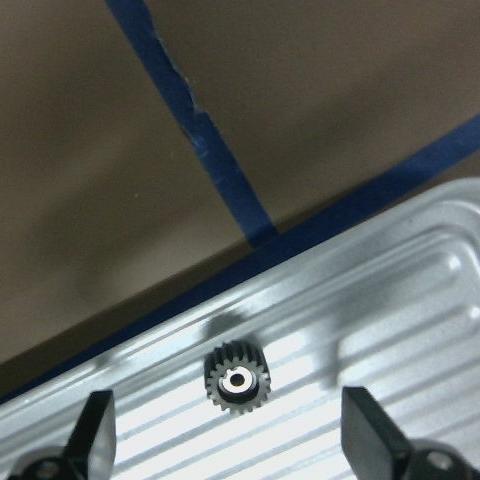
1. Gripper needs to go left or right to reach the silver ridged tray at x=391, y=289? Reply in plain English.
Confirmed: right.
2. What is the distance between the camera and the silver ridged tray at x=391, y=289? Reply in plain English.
Its depth is about 154 mm.
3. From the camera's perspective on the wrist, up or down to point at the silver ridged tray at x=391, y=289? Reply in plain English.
Up, as the camera sees it.
